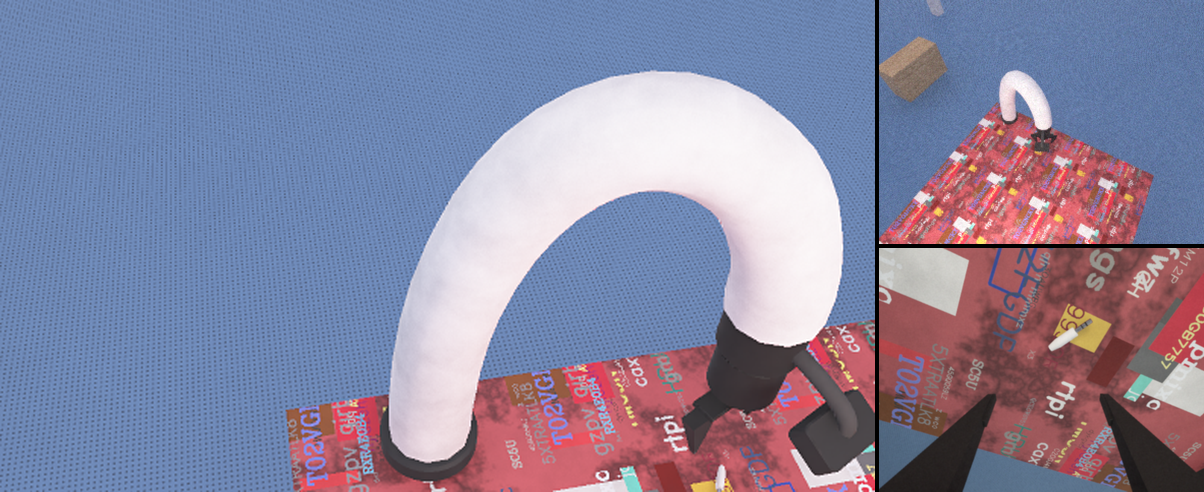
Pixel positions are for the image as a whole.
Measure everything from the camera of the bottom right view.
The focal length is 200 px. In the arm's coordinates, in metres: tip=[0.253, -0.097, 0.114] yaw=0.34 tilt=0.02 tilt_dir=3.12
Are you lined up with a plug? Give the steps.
Plug: at (1068, 336)
Spot straight below the gripper: (1049, 363)
Offset right in the picture ≈ 0.014 m
Offset up in the picture ≈ 0.027 m
Picture right, in the arm's axes = (cos(yaw), sin(yaw)) = (cos(0.34), sin(0.34)) = (0.943, 0.333)
Picture up, in the arm's axes = (-sin(yaw), cos(yaw)) = (-0.333, 0.943)
Move = offset right × picture right + offset up × picture up = 0.014 × (0.943, 0.333) + 0.027 × (-0.333, 0.943) = (0.004, 0.030) m
Target = tip + move = (0.253, -0.097) + (0.004, 0.030) = (0.257, -0.067) m
Length of the move = √(0.004² + 0.030²) = 0.030 m
Lined up (within 0.02 m)? 0.030 ≥ 0.02, so no
